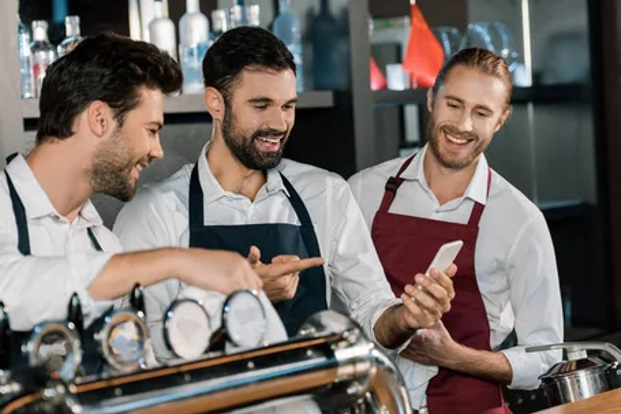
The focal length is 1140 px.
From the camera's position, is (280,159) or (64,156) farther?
(280,159)

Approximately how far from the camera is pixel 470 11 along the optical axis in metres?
4.58

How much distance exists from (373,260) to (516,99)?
67.6 inches

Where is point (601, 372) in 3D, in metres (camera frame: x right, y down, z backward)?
(0.52, 0.30, -2.06)

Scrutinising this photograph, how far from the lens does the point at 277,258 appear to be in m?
2.13

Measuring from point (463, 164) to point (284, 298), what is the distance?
0.82 m

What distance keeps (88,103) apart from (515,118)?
2.93 m

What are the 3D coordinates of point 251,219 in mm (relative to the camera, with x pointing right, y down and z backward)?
(-131, 28, -2544)

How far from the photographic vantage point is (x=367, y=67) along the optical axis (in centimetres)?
363

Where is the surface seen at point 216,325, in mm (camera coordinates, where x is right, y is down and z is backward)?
(-133, 168, -1605)

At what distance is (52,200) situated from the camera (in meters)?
2.05

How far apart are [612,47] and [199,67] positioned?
6.15 ft

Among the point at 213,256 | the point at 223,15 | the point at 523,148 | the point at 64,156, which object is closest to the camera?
the point at 213,256

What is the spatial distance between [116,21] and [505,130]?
72.3 inches

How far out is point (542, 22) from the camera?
4558 mm

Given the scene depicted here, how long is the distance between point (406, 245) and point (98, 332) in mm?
1635

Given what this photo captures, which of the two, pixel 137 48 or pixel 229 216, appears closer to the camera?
pixel 137 48

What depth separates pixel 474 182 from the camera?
2917 millimetres

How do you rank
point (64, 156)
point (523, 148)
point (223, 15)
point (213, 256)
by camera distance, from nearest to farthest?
1. point (213, 256)
2. point (64, 156)
3. point (223, 15)
4. point (523, 148)

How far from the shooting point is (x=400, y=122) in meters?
4.37

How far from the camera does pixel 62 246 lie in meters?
2.07

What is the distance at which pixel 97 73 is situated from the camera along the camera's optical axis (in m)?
1.99

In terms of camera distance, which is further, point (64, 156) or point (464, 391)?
point (464, 391)
